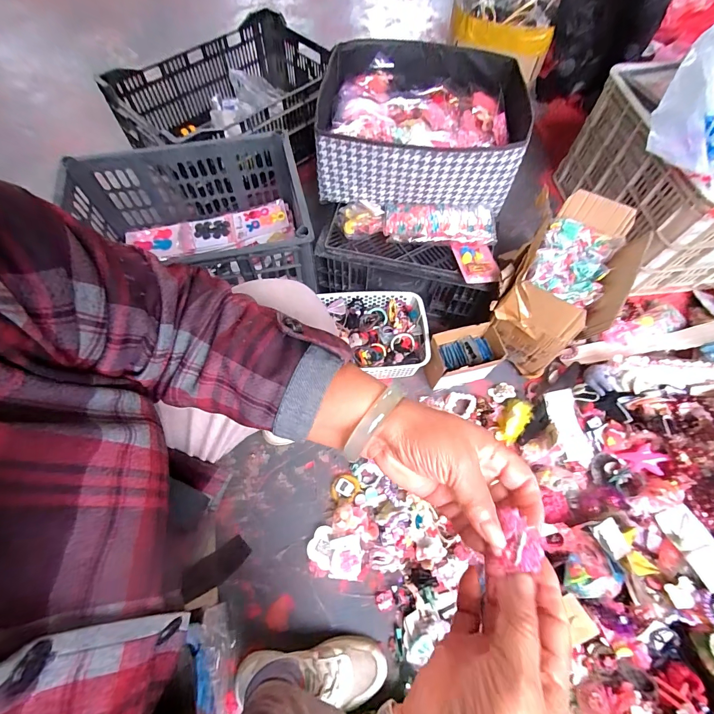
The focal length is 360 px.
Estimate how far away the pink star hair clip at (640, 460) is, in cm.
70.3
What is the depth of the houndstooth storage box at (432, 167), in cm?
77.2
